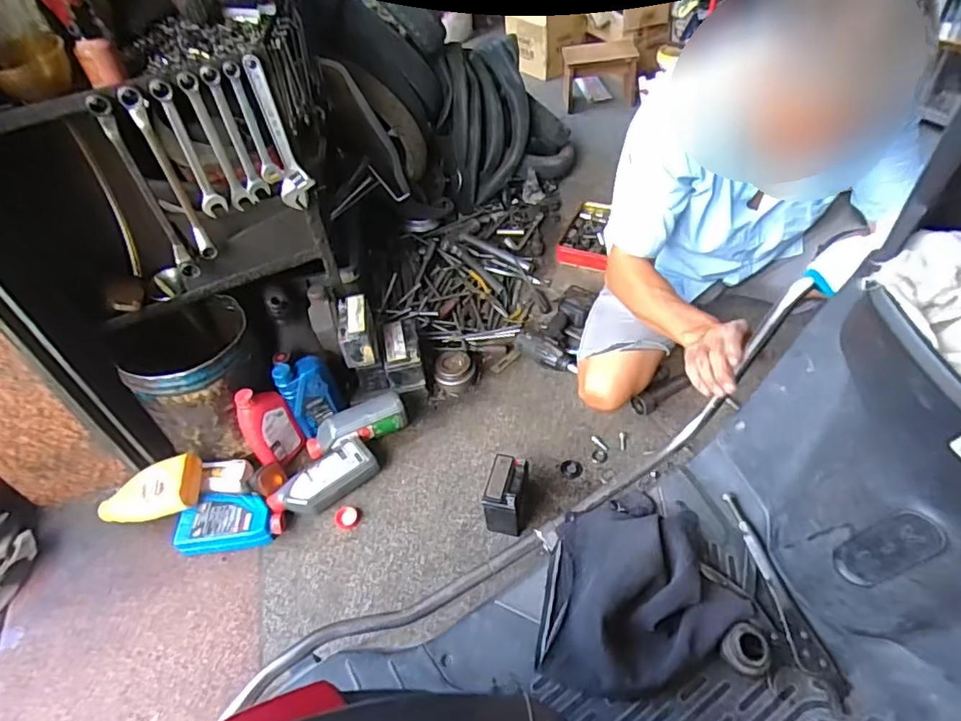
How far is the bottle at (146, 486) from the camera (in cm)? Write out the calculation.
Edge pixels: (97, 511), (202, 476)
Real span across the line of sight ≈ 24.9 cm
Apparent span = sqrt((202 - 97)^2 + (511 - 476)^2) = 111 px
Focal length ≈ 580 px
Distance = focal length * real span / apparent span = 580 * 24.9 / 111 = 130.1 cm
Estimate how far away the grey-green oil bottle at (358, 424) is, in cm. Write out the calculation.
Edge pixels: (306, 445), (405, 407)
Real span across the line of sight ≈ 25.0 cm
Apparent span = sqrt((405 - 306)^2 + (445 - 407)^2) = 106 px
Distance = focal length * real span / apparent span = 580 * 25.0 / 106 = 136.8 cm
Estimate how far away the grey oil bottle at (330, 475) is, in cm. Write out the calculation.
Edge pixels: (274, 511), (363, 441)
Real span across the line of sight ≈ 25.3 cm
Apparent span = sqrt((363 - 274)^2 + (511 - 441)^2) = 113 px
Distance = focal length * real span / apparent span = 580 * 25.3 / 113 = 129.9 cm
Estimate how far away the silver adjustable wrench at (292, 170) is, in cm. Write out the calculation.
Edge pixels: (257, 57), (302, 210)
Real span across the line of sight ≈ 30.3 cm
Apparent span = sqrt((302 - 257)^2 + (210 - 57)^2) = 159 px
Distance = focal length * real span / apparent span = 580 * 30.3 / 159 = 110.5 cm
